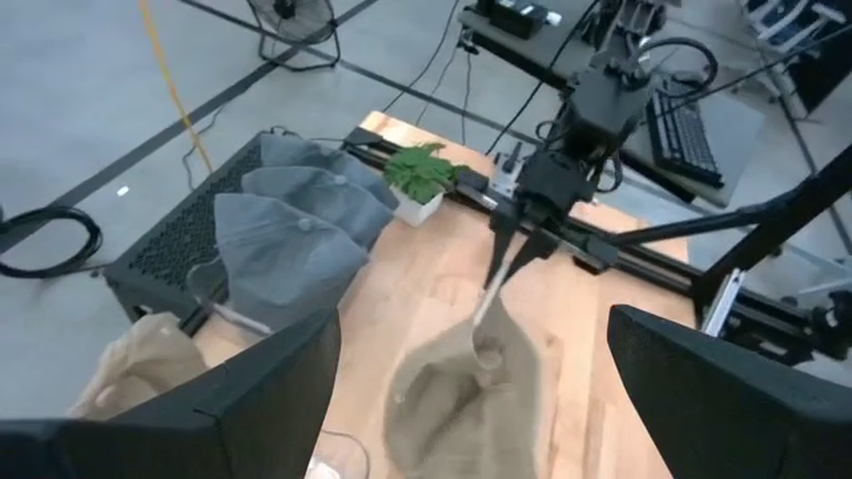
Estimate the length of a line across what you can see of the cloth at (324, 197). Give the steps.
Actual span ≈ 16.5 cm
Opposite edges: (261, 168), (383, 225)
Span in the image = √((383 - 261)² + (225 - 168)²) = 135 px
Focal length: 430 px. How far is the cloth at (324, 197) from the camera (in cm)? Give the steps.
Depth = focal length · actual span / span in the image = 430 · 16.5 / 135 = 52.6 cm
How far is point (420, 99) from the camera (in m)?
2.67
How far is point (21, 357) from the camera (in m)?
1.22
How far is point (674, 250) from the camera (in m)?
0.87
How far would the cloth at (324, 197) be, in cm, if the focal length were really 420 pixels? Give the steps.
Depth = focal length · actual span / span in the image = 420 · 16.5 / 135 = 51.3 cm
